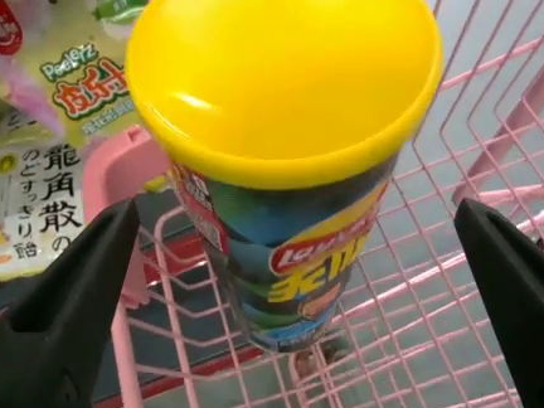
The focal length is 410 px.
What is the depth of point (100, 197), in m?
0.19
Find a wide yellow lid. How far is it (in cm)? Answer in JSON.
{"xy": [282, 86], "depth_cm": 7.7}
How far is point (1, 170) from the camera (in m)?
0.47
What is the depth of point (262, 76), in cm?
7.8
